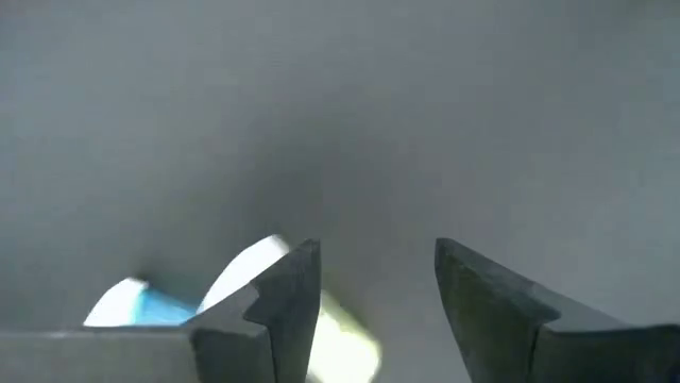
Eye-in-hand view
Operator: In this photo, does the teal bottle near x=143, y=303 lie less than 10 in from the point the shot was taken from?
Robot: yes
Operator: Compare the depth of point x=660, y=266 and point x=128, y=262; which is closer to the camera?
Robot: point x=128, y=262
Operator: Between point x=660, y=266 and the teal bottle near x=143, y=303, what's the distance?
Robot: 9 in
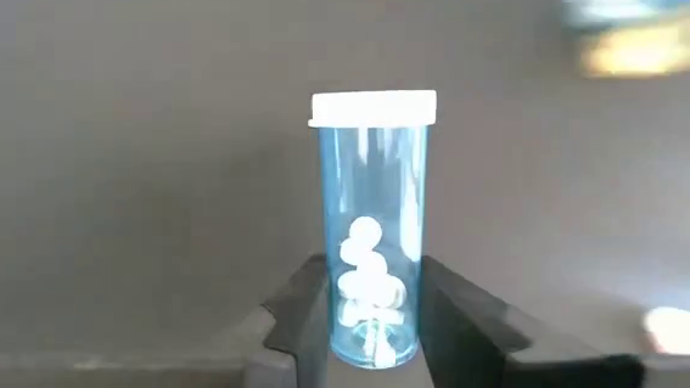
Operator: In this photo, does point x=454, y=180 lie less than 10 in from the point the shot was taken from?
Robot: yes
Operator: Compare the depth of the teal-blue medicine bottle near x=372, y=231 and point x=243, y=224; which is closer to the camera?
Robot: the teal-blue medicine bottle near x=372, y=231
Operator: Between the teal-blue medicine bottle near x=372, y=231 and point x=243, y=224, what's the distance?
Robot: 2 in
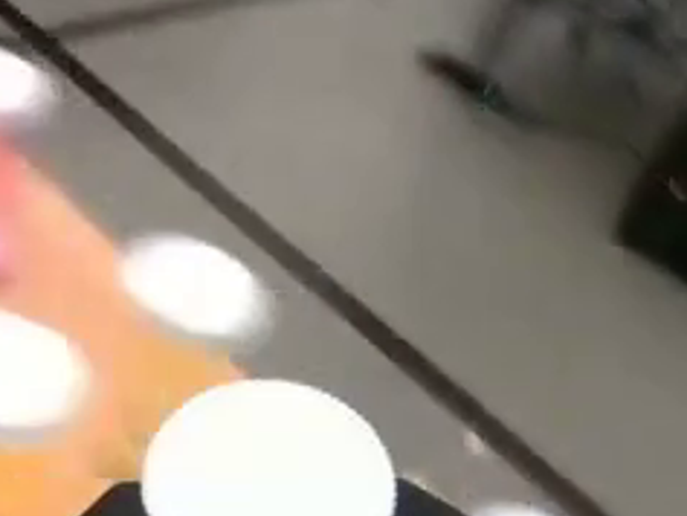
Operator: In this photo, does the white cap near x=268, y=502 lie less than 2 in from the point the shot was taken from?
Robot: no
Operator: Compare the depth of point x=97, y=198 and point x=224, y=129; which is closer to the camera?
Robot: point x=97, y=198
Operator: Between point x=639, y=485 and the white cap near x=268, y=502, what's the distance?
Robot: 72 in
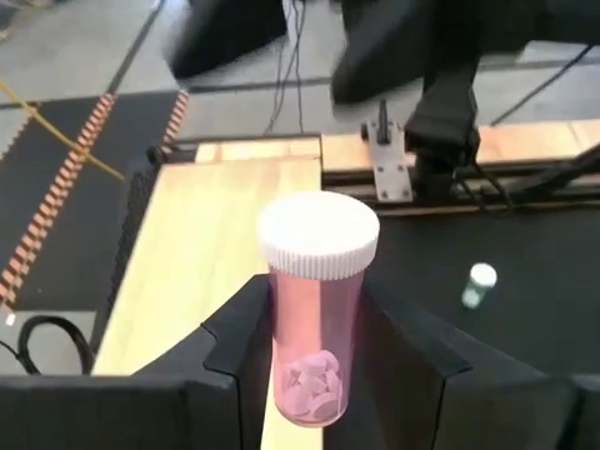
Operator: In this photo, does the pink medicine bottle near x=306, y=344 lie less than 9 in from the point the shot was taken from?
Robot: yes
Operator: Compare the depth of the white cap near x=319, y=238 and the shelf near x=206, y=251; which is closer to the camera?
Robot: the white cap
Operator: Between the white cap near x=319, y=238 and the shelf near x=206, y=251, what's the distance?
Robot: 13 in
